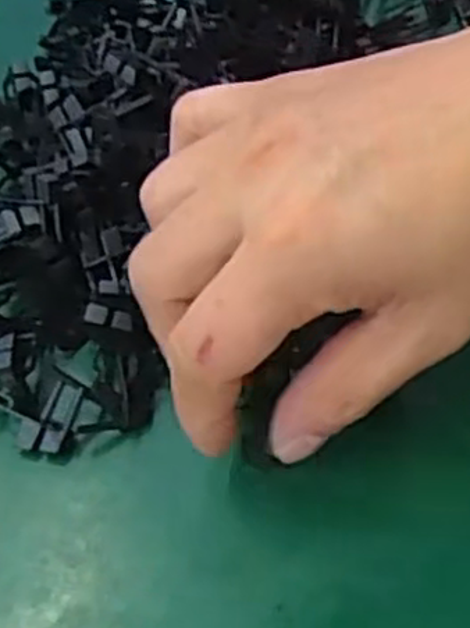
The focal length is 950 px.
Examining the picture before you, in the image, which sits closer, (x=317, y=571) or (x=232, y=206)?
(x=232, y=206)

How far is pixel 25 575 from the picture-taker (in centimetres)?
31.2

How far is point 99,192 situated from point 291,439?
12.3cm

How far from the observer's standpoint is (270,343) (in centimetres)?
25.9

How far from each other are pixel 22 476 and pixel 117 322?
0.204ft

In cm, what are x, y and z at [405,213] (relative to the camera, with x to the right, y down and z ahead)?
(4.4, -2.6, 24.2)

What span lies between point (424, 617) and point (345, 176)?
142 mm

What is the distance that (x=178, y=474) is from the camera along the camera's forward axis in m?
0.326

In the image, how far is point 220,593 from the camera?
304 millimetres

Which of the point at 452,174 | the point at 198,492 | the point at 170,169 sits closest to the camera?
the point at 452,174

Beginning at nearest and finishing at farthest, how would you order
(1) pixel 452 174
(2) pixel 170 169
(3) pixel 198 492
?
(1) pixel 452 174, (2) pixel 170 169, (3) pixel 198 492

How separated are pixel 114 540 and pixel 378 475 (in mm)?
90

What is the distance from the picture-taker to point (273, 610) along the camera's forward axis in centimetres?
30.1

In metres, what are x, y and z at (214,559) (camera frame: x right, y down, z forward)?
(-0.006, 0.079, 0.310)

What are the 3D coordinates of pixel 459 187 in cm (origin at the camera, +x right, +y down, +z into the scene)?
(5.8, -3.3, 24.2)

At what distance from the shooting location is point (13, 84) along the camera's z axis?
39.7cm

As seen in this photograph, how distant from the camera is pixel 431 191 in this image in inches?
9.53

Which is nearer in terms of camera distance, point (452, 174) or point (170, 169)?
point (452, 174)

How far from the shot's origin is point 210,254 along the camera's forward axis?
10.58 inches

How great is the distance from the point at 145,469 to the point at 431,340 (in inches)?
4.53

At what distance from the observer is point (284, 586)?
30.4 centimetres

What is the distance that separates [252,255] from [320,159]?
3.1 centimetres
